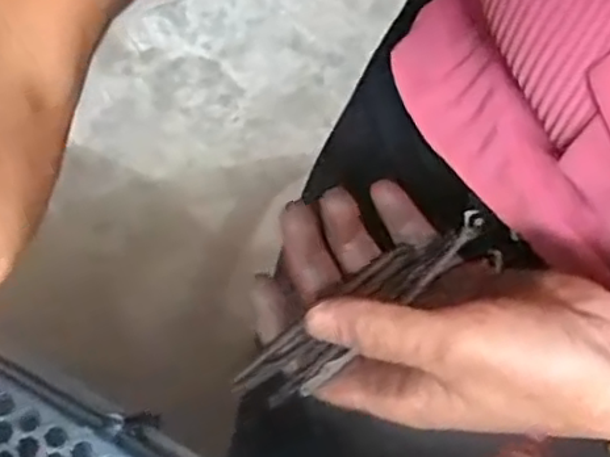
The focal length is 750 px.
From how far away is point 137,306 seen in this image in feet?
2.976

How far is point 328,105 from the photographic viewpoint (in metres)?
1.044

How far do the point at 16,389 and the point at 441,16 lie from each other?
260 mm

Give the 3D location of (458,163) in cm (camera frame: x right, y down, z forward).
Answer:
(7.8, -3.3, 38.1)

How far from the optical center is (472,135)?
0.369 meters

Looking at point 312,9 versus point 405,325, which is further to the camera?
point 312,9

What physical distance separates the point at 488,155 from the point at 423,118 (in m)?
0.039

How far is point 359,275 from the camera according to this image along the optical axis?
304mm

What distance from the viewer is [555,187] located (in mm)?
352

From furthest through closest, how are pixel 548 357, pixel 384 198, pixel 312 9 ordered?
pixel 312 9 > pixel 384 198 > pixel 548 357

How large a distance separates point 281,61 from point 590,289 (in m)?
0.845

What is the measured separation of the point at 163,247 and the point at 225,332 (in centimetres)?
13.8

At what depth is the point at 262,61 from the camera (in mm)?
1068

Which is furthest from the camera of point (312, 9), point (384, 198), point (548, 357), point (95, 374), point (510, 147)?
point (312, 9)

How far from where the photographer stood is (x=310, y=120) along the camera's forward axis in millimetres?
1033

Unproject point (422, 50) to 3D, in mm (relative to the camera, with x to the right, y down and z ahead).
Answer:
(60, -90, 380)

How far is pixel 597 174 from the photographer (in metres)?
0.287

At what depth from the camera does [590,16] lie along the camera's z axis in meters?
0.245

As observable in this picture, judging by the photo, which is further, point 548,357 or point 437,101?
point 437,101

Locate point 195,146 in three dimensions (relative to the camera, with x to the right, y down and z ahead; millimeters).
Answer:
(-150, -112, 1026)

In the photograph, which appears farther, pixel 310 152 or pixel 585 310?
pixel 310 152

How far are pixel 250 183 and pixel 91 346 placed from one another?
292 millimetres

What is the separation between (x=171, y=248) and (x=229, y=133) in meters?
0.192
